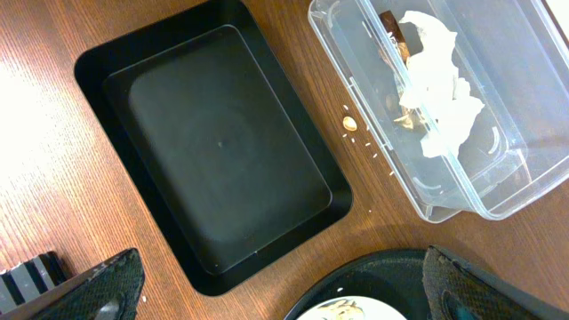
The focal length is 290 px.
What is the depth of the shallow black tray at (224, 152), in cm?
30.9
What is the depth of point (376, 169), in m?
0.365
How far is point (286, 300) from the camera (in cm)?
32.5
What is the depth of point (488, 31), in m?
0.369
